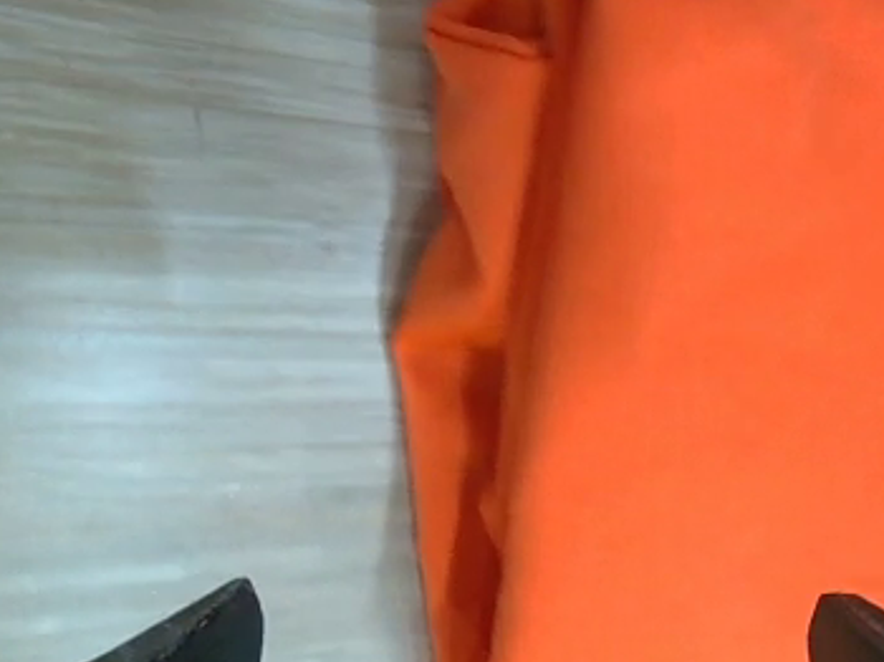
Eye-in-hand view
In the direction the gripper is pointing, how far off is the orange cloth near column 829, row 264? 8.4 centimetres
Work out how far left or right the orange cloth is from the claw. right by 5.9 centimetres
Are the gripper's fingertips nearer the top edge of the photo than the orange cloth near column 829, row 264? no
